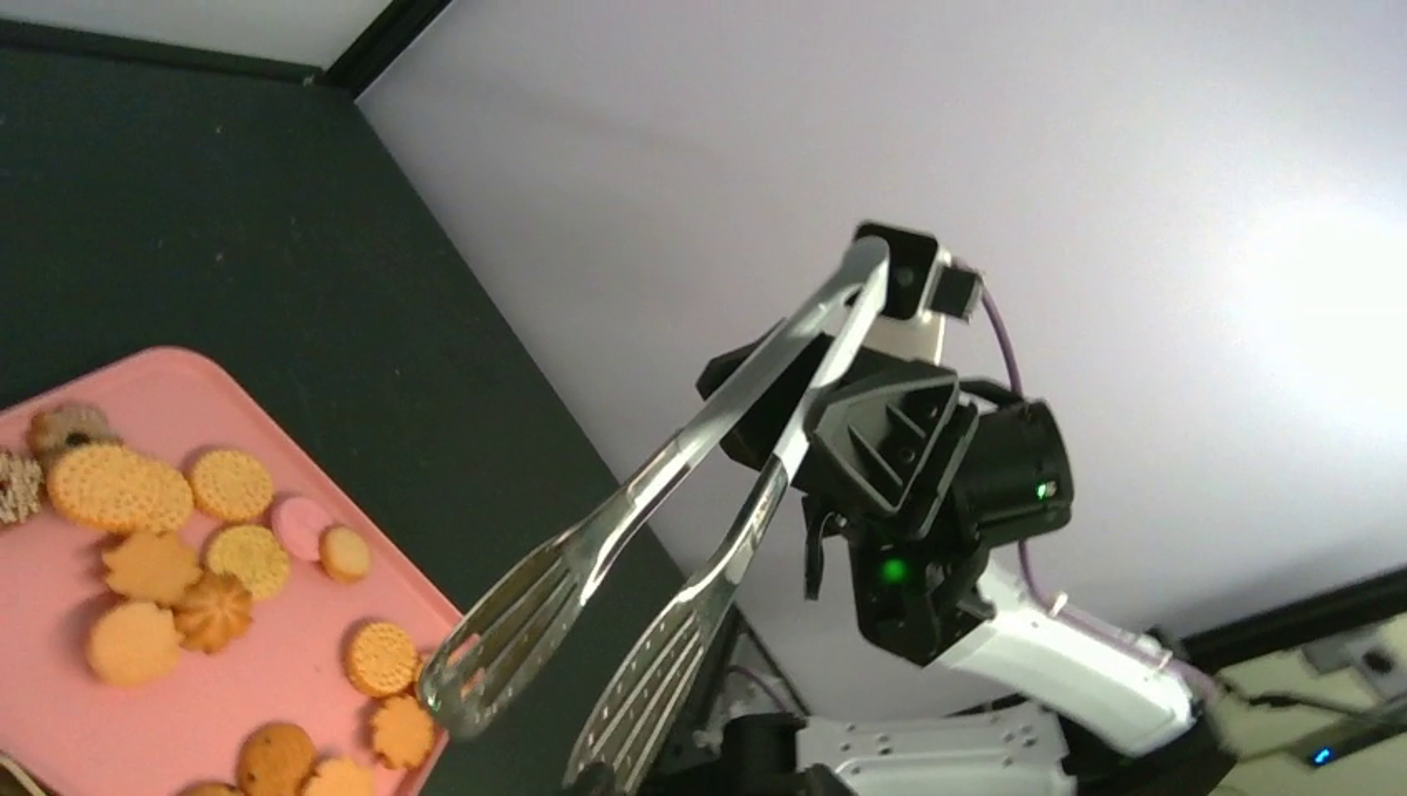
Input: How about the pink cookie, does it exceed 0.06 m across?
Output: No
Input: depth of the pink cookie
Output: 0.466 m from the camera.
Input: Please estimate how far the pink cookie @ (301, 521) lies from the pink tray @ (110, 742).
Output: Roughly 0.152 m in a straight line.
